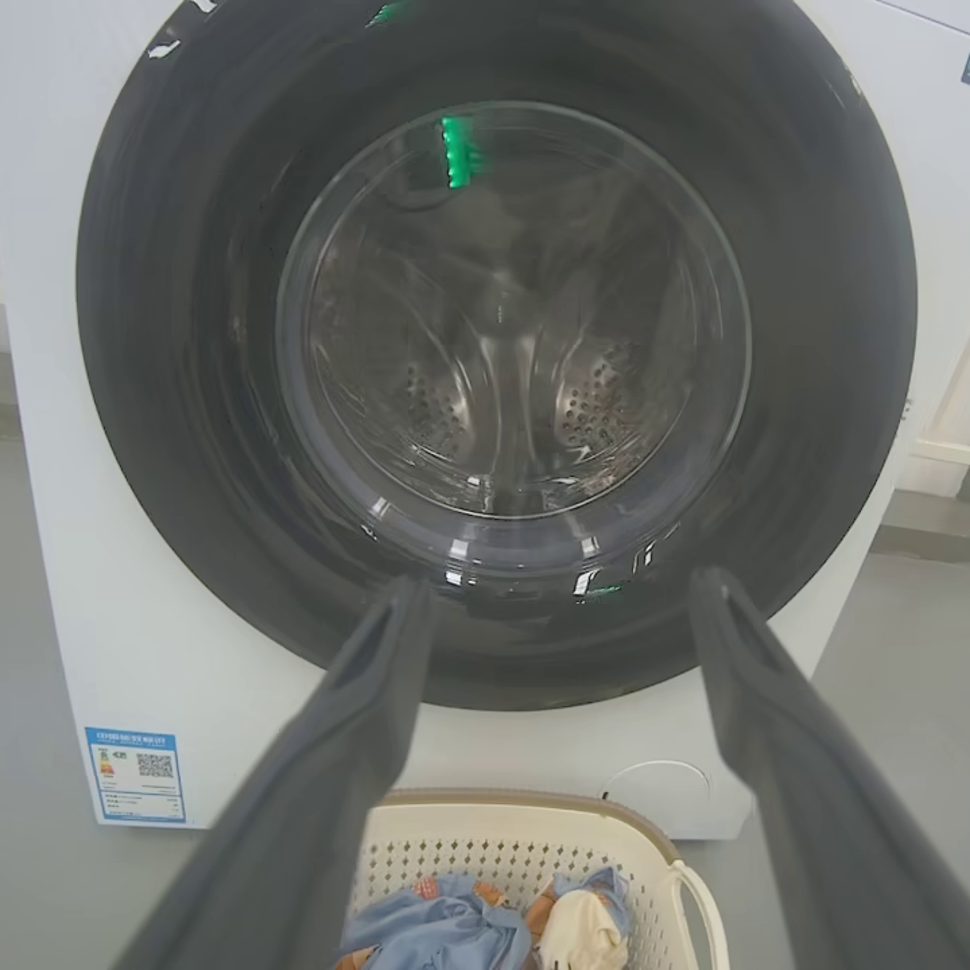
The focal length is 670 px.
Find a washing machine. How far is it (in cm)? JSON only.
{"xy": [493, 278], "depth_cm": 42.7}
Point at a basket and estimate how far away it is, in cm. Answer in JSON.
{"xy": [505, 837], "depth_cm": 53.6}
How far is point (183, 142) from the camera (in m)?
0.318
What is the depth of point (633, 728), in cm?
57.8
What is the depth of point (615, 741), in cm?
58.0
